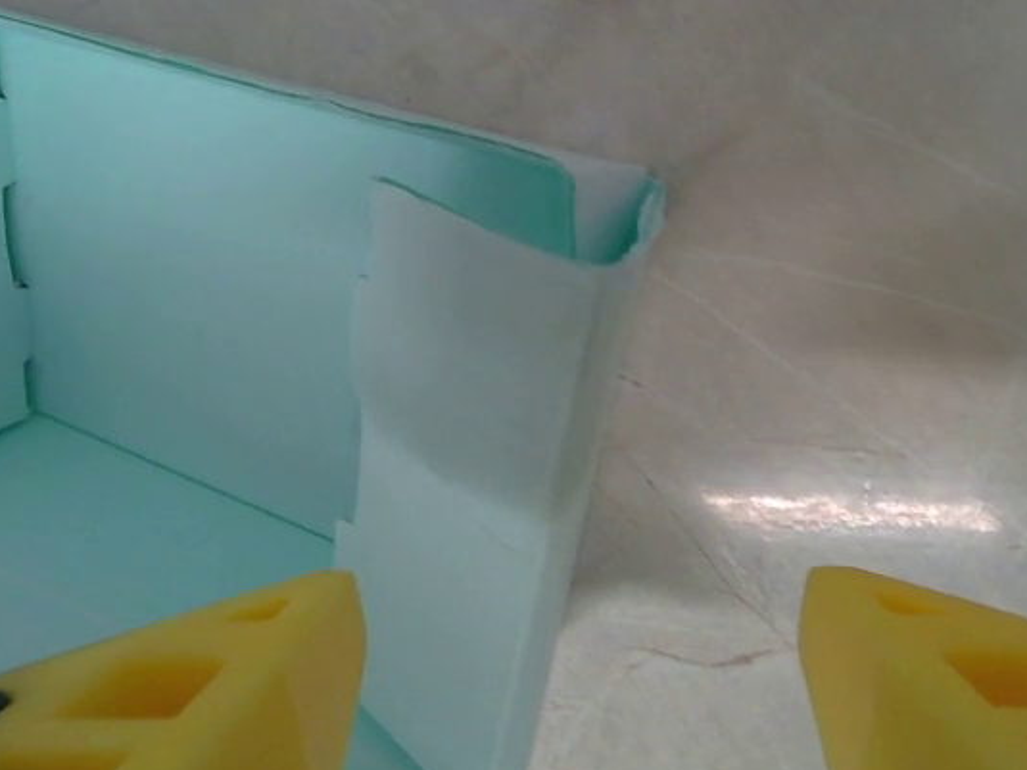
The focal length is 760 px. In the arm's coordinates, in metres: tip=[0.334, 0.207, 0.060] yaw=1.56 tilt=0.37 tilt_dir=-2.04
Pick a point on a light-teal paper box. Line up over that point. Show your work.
Light-teal paper box: at (288, 331)
Spot straight below the gripper: (665, 440)
Offset right in the image ≈ -0.081 m
Offset up in the image ≈ 0.013 m
Image right, in the arm's axes = (cos(yaw), sin(yaw)) = (cos(1.56), sin(1.56)) = (0.011, 1.000)
Image up, in the arm's axes = (-sin(yaw), cos(yaw)) = (-1.000, 0.011)
Move = offset right · image right + offset up · image up = -0.081 · (0.011, 1.000) + 0.013 · (-1.000, 0.011) = (-0.014, -0.081) m
Target = tip + move = (0.334, 0.207) + (-0.014, -0.081) = (0.320, 0.126) m
Length of the move = √((-0.014)² + (-0.081)²) = 0.082 m
Lined up before the move (within 0.02 m)? 0.082 ≥ 0.02, so no
